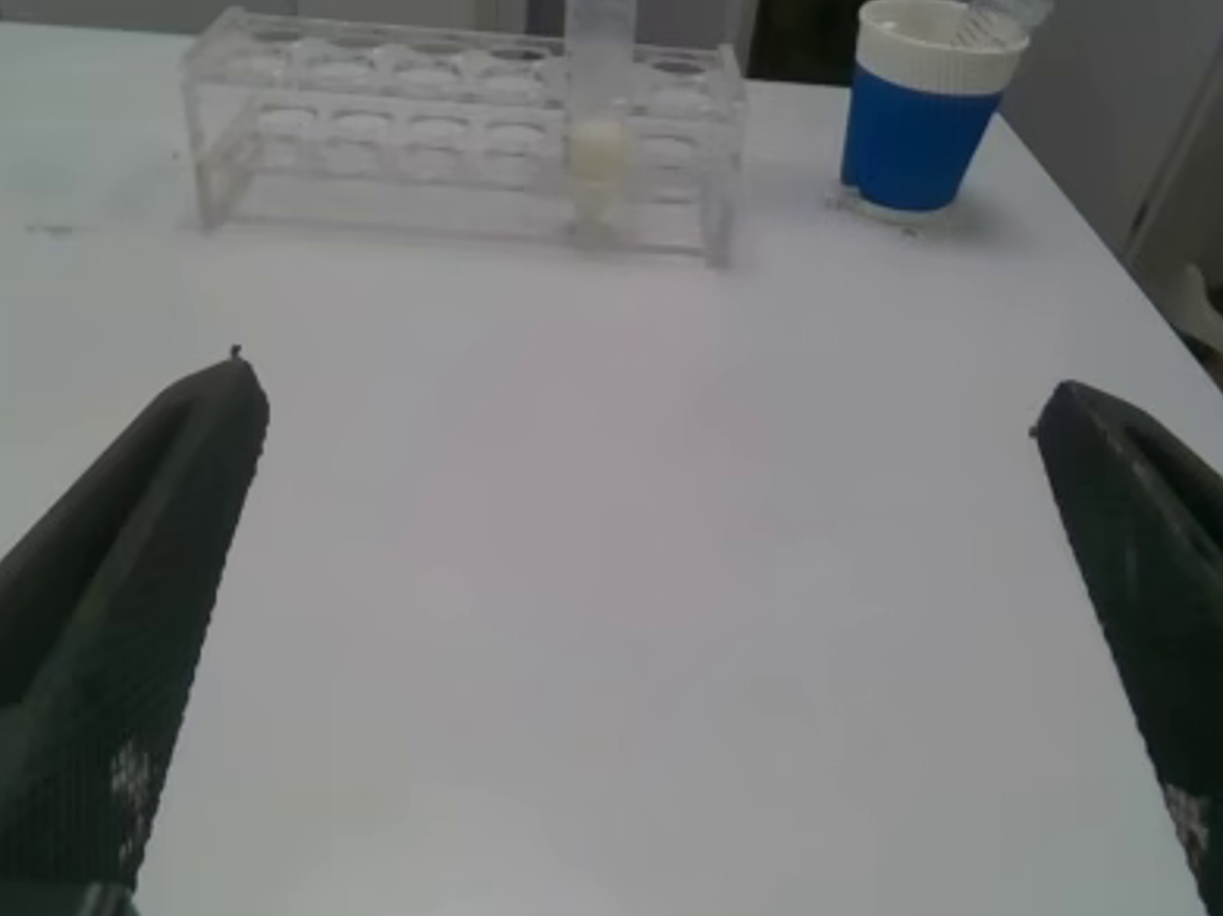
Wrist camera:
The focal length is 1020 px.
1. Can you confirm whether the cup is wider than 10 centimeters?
No
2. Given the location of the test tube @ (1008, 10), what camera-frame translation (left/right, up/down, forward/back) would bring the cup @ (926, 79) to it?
Right by 4.2 centimeters, up by 3.7 centimeters, forward by 1.2 centimeters
